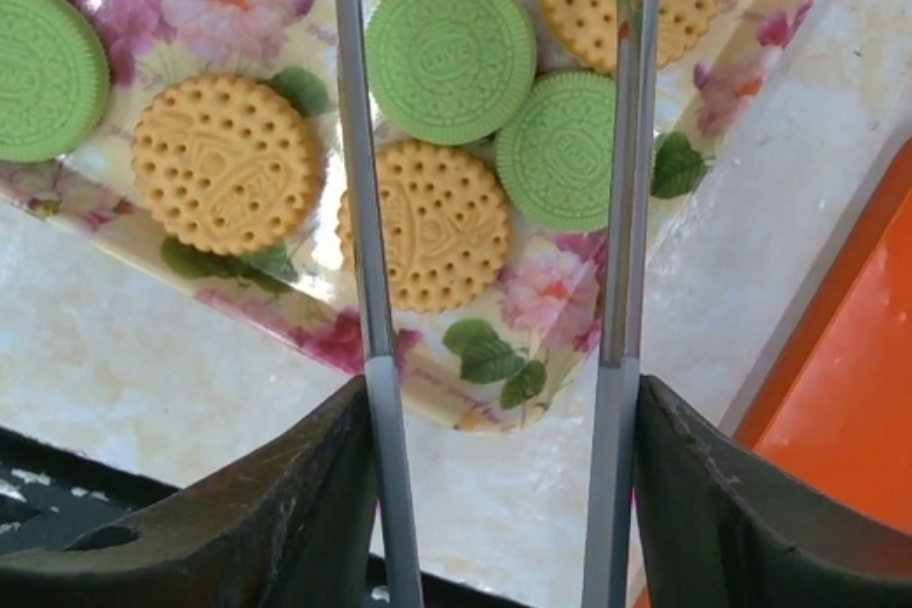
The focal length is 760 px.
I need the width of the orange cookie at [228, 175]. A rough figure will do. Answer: around 0.05 m
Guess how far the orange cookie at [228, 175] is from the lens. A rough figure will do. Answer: around 0.20 m
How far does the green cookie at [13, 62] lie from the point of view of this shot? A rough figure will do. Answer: around 0.19 m
